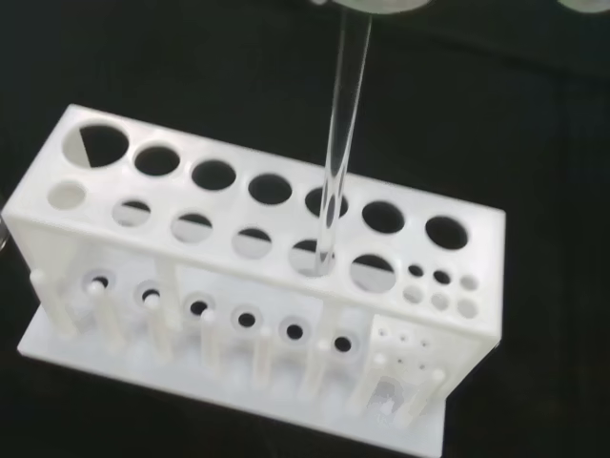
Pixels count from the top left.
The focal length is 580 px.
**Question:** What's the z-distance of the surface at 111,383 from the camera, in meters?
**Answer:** 0.309 meters or so.

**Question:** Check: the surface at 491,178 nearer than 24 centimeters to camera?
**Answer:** No

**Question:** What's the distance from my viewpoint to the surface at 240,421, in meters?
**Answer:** Looks like 0.306 meters.

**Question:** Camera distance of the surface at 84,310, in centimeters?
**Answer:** Maybe 32.0 centimeters.

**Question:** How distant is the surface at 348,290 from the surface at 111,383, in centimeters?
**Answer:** 14.3 centimeters

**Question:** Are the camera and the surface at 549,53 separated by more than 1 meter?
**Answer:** No

